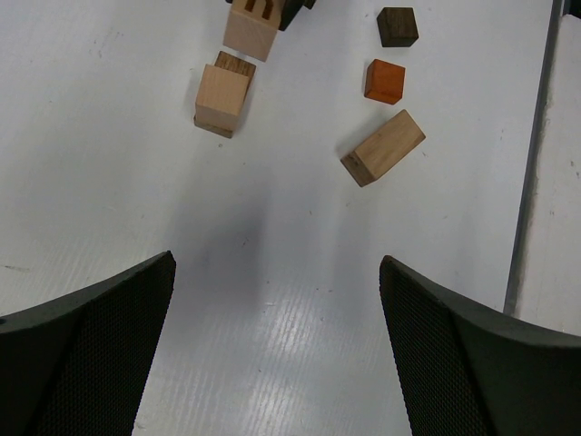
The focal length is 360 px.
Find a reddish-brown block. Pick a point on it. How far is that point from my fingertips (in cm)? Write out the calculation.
Where the fingertips would meet: pixel (275, 262), depth: about 14.9 cm
Reddish-brown block: pixel (386, 77), depth: about 30.1 cm
Forward = object depth - fingertip depth = 30.1 - 14.9 = 15.2 cm
Right of the fingertips: about 8.8 cm
Down from the fingertips: about -13.9 cm
Distance = sqrt(forward^2 + right^2 + down^2) = sqrt(15.2^2 + 8.8^2 + (-13.9)^2) = 22.4 cm
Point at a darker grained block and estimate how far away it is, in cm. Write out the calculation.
Pixel: (396, 22)
Edges: (380, 30), (415, 23)
Apparent span = sqrt((415 - 380)^2 + (30 - 23)^2) = 36 px
True span: about 3.2 cm
Depth = focal length * true span / apparent span = 360 * 3.2 / 36 = 32.0 cm
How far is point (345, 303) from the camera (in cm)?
28.2
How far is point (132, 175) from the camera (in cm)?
25.6
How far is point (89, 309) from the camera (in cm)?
8.9
